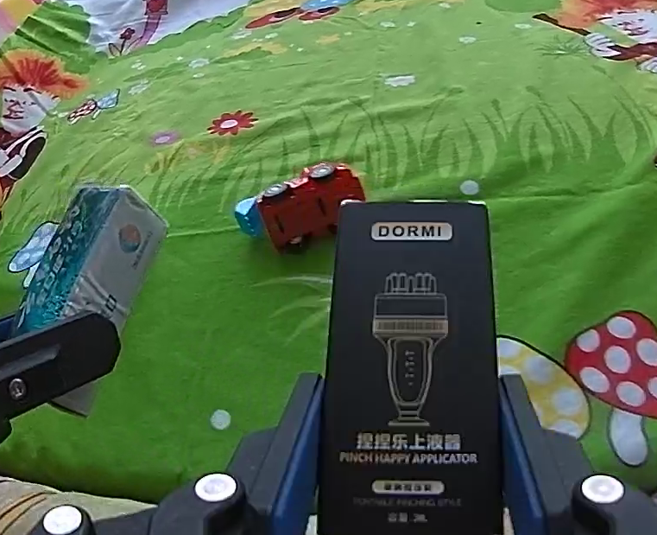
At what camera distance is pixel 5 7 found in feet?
1.617

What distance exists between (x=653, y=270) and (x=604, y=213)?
0.043m

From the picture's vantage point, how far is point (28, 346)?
0.410 feet

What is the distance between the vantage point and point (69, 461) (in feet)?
0.810

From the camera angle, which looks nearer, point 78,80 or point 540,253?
point 540,253

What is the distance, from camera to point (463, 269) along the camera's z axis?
12.0 cm

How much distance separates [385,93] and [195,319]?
0.664 feet

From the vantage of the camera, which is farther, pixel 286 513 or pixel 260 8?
pixel 260 8

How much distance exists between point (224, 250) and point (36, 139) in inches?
12.12

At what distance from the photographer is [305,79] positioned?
397 millimetres

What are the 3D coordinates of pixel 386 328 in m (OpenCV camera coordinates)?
(0.013, 0.014, 0.116)

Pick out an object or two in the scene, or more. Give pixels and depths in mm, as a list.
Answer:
- black box (411,369): 111 mm
- tabletop (575,230): 251 mm

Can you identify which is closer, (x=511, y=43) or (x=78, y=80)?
(x=511, y=43)

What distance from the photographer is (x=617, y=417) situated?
0.192 metres

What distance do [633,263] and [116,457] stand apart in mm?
276

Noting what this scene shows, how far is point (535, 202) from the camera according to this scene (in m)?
0.270

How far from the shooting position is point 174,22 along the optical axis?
0.554m

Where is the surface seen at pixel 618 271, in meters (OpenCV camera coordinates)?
(0.140, 0.003, 0.230)
